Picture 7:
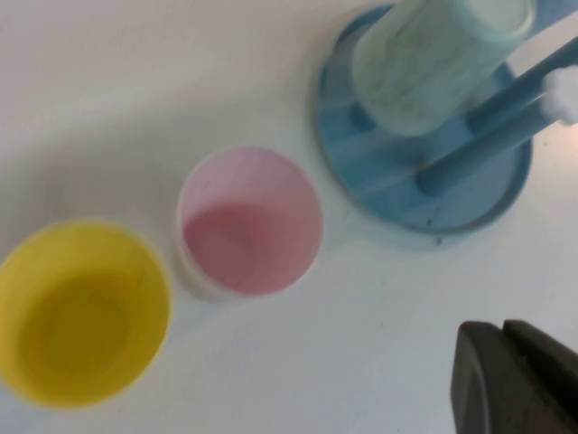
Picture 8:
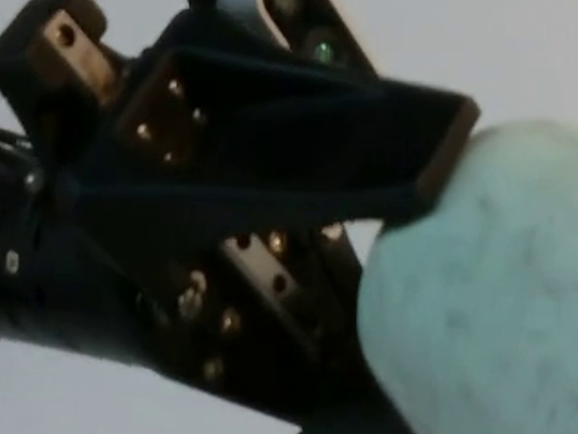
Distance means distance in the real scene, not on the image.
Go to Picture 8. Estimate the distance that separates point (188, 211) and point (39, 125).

Around 3.9 centimetres

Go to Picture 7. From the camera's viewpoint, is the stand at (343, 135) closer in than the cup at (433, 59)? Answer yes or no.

No

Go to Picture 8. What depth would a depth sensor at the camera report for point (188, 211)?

Around 20.5 centimetres

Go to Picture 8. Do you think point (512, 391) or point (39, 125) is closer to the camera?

Point (512, 391)

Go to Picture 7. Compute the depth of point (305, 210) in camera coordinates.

Around 31.0 centimetres

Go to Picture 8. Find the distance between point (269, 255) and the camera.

Around 25.0 centimetres

